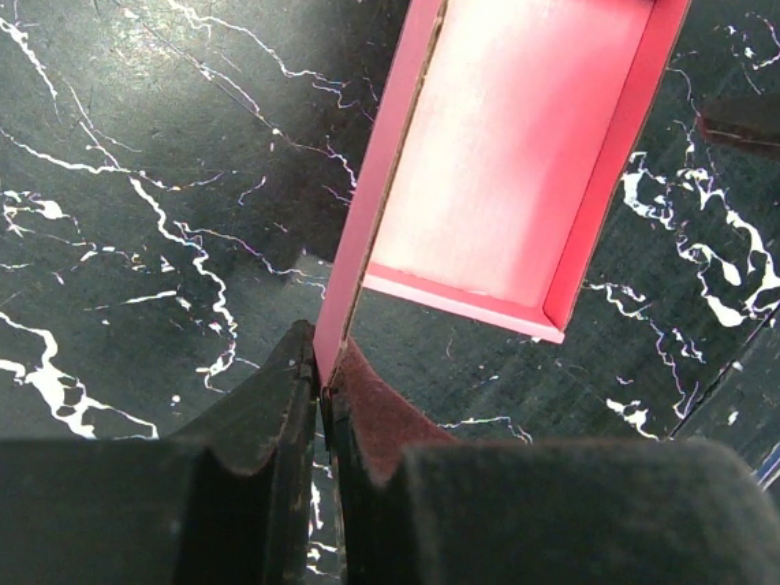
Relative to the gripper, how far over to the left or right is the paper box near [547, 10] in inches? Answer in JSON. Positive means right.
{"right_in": 3.0}
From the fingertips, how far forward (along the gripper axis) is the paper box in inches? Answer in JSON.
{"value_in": 4.3}
